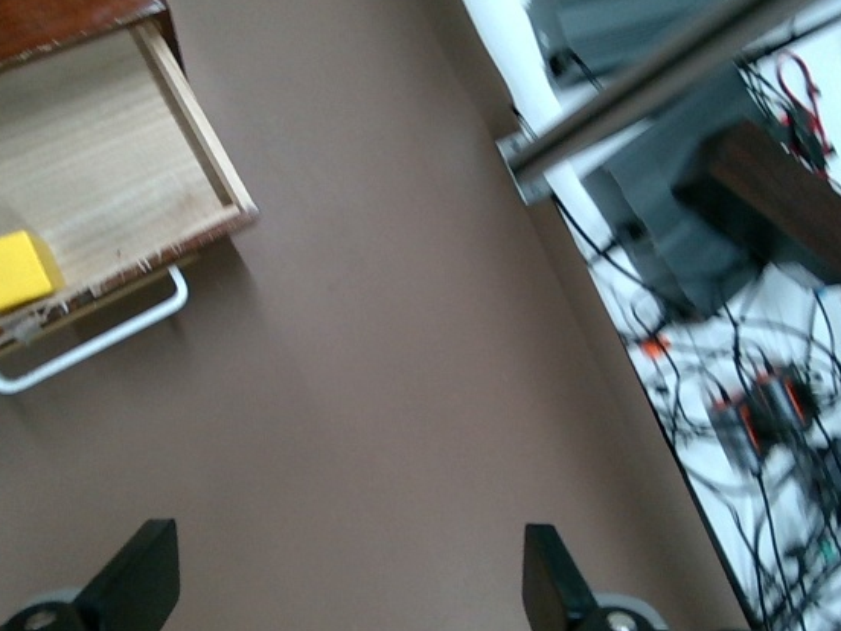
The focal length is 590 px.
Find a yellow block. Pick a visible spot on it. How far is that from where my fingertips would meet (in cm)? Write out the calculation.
Where the fingertips would meet: at (356, 538), depth ≈ 16.4 cm
Yellow block: at (14, 272), depth ≈ 43.1 cm
Forward = object depth − fingertip depth = 43.1 − 16.4 = 26.7 cm
Right of the fingertips ≈ -27.0 cm
Down from the fingertips ≈ -9.8 cm
Straight-line distance = √(forward² + right² + down²) = √(26.7² + (-27.0)² + (-9.8)²) = 39.2 cm
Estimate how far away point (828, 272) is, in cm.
65.4
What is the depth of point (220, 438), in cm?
62.5
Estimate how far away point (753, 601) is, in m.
0.769
